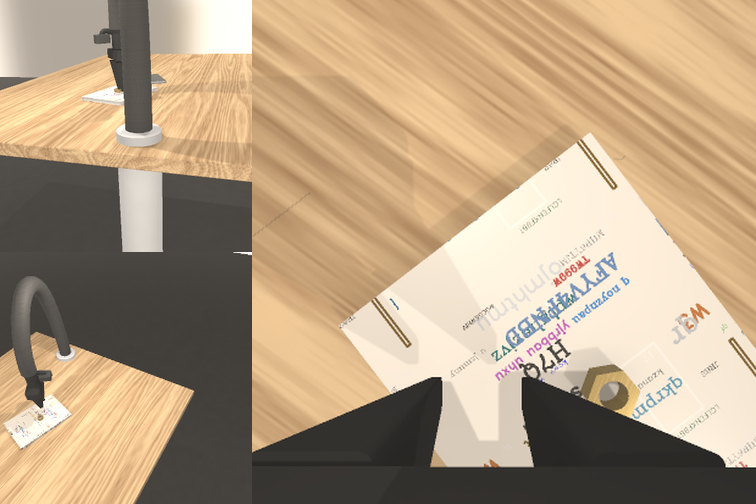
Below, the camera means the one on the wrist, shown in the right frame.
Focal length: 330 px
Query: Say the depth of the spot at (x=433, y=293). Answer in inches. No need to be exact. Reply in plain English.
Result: The distance from the camera to the spot at (x=433, y=293) is 6 inches.
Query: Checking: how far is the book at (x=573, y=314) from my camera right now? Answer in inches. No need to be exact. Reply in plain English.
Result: The book at (x=573, y=314) lies at roughly 6 inches from the camera.
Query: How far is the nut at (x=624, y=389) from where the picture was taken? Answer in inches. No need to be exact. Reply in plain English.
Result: The camera depth at the nut at (x=624, y=389) is 6 inches.
